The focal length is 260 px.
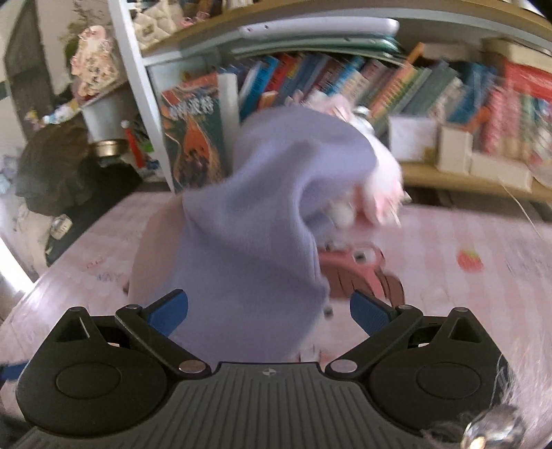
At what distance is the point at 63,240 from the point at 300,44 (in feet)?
2.09

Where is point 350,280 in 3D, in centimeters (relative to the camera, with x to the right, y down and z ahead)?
(9.1, 5.5, 27.1)

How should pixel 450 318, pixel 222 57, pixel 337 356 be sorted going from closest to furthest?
pixel 450 318 → pixel 337 356 → pixel 222 57

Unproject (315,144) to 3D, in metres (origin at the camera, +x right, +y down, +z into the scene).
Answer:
(0.039, -0.072, 0.205)

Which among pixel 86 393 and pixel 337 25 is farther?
pixel 337 25

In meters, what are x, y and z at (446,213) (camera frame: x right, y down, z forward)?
(0.266, -0.025, 0.316)

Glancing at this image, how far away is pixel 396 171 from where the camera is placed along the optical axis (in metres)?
0.30

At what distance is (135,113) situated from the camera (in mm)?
810

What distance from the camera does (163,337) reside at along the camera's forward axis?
67mm

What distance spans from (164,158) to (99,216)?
9.60 inches

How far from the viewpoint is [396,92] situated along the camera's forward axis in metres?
0.34

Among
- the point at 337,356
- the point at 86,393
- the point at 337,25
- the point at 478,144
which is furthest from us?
the point at 478,144

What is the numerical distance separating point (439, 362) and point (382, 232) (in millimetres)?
293

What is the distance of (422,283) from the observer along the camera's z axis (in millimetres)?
241

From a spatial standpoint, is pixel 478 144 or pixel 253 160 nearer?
pixel 253 160

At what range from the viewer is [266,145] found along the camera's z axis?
8.50 inches

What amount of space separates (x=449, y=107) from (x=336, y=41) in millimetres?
208

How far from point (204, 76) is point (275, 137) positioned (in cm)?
23.9

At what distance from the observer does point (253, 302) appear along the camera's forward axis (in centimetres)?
26.0

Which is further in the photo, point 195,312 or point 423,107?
point 423,107

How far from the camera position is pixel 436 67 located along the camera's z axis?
27.8 centimetres

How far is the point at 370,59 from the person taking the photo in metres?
0.33

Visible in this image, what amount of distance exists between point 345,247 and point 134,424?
0.31 metres
